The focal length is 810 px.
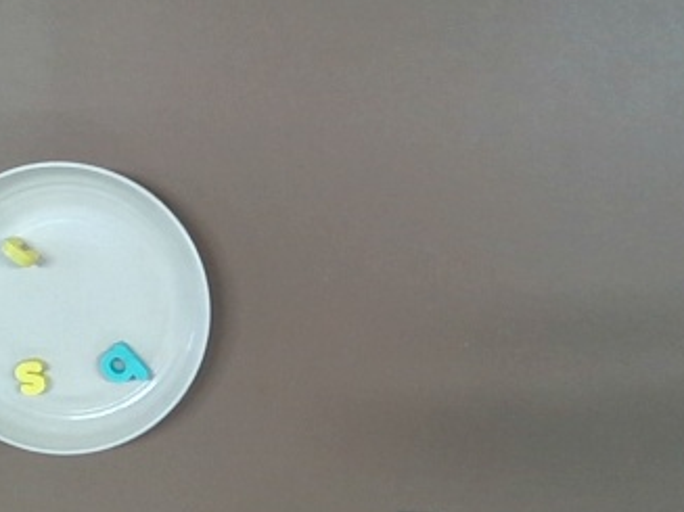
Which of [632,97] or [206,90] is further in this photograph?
[632,97]

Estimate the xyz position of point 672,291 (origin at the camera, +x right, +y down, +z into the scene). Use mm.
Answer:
(222, 24, 591)

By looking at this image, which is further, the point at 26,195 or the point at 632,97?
the point at 632,97

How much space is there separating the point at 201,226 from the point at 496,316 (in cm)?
21.1

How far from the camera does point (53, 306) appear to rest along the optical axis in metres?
0.536

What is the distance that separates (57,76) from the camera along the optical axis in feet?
1.697

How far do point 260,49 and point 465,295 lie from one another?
21.8cm

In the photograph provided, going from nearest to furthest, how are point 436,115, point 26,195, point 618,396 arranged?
point 26,195
point 436,115
point 618,396

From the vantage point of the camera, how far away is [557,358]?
0.588 m

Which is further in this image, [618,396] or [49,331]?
[618,396]

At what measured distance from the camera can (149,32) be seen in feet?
1.709

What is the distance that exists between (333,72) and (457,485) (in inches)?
11.88

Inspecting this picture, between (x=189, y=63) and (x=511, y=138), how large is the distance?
221mm

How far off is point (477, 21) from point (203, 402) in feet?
1.040

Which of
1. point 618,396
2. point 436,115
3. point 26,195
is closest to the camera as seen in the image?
point 26,195

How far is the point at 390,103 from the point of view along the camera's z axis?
0.548 metres

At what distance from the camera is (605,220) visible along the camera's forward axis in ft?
1.897

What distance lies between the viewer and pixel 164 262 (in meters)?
0.539

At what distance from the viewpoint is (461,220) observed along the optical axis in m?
0.566

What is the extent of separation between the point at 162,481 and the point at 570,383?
0.293m

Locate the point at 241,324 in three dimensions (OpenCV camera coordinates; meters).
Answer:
(-0.070, 0.048, 0.557)

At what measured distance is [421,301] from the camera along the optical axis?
0.571m

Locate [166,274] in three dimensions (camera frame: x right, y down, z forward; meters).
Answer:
(-0.120, 0.013, 0.541)
